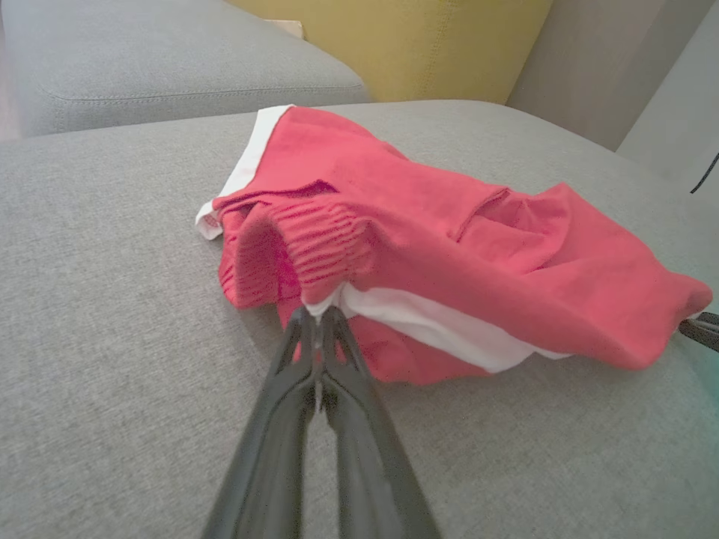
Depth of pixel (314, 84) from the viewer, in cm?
About 61.8 cm.
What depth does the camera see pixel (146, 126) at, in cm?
About 30.5 cm.
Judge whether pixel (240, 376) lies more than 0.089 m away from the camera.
Yep.
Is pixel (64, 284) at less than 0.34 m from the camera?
Yep.
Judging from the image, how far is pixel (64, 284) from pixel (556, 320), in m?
About 0.205 m.
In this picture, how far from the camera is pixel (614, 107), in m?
About 0.798 m.
